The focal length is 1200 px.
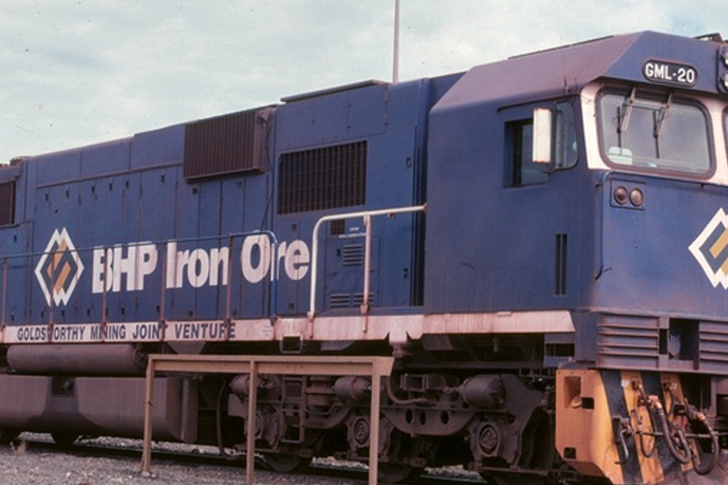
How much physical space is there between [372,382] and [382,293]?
167 cm

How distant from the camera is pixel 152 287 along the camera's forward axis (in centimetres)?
1490

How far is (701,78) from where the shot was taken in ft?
34.2

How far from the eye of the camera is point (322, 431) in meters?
12.4

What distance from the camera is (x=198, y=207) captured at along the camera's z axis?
14547 mm

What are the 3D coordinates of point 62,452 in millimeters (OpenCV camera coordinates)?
(-4040, 2818, 15913)

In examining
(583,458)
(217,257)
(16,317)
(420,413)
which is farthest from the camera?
(16,317)

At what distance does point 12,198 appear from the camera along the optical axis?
701 inches

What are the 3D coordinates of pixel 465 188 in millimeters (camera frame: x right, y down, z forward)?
(918, -485, 10843)

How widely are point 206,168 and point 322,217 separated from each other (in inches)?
90.6

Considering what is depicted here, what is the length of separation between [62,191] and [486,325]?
841 centimetres

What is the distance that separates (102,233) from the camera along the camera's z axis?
52.7 feet

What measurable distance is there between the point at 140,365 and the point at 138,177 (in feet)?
8.36

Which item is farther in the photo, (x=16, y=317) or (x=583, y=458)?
(x=16, y=317)

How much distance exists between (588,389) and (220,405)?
17.8 ft

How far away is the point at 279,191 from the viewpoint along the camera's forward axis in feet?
44.1

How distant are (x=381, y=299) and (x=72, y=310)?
229 inches

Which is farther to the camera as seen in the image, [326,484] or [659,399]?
[326,484]

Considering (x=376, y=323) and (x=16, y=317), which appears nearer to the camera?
(x=376, y=323)

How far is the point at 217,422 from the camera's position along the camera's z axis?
44.4 ft

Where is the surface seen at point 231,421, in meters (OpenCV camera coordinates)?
(-1.54, 2.08, 13.90)

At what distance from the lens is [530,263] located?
33.5 feet

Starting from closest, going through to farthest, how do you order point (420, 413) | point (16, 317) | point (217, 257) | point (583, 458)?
point (583, 458) → point (420, 413) → point (217, 257) → point (16, 317)
